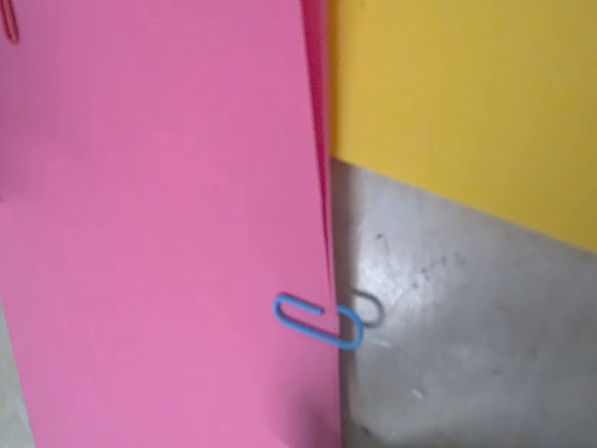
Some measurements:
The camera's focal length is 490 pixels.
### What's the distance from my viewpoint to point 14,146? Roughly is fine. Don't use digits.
Fifteen centimetres

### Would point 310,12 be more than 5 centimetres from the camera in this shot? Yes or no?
Yes

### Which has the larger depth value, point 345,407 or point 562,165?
Point 345,407

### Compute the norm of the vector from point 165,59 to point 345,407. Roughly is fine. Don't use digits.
Seven centimetres

